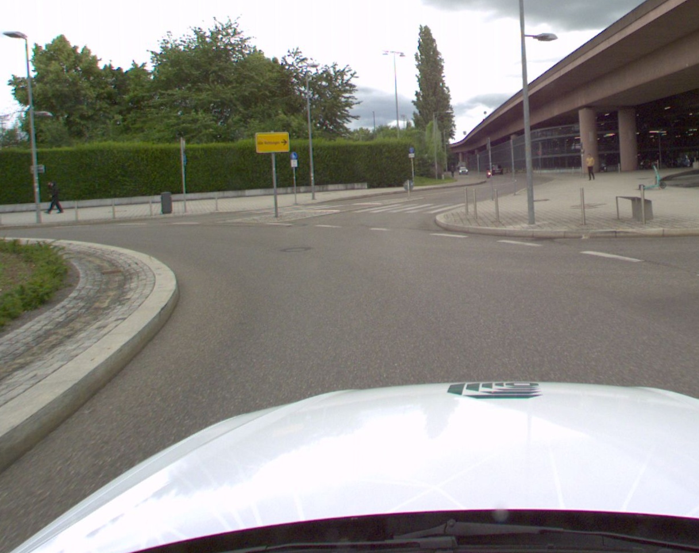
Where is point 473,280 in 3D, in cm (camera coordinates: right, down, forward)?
(180, 8, 799)

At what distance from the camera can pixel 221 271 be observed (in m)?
11.2

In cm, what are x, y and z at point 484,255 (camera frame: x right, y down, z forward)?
(257, -35, 1045)

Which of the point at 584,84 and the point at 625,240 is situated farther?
the point at 584,84

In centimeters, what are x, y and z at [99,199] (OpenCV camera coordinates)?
(-1562, -524, 4103)

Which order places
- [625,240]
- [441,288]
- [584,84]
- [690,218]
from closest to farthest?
1. [441,288]
2. [625,240]
3. [690,218]
4. [584,84]

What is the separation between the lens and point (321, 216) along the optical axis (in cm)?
2455

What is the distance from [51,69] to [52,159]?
14.1m

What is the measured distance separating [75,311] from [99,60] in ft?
167

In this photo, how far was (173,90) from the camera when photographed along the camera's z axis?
46545 millimetres

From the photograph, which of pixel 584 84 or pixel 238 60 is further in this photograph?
pixel 584 84

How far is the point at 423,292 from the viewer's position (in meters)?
7.58

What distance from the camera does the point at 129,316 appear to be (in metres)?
6.77

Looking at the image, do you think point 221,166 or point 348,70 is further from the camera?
point 348,70

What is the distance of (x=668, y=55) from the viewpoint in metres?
36.2

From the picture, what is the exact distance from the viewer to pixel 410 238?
14602 mm

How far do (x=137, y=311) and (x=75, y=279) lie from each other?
12.7 feet

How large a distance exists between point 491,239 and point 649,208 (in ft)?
18.0

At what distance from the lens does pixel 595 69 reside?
47.0 meters

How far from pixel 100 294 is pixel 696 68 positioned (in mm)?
40139

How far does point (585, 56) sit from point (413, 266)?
4328 cm

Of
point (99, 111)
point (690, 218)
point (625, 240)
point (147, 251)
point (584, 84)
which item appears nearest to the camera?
point (625, 240)

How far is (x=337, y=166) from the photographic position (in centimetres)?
4465
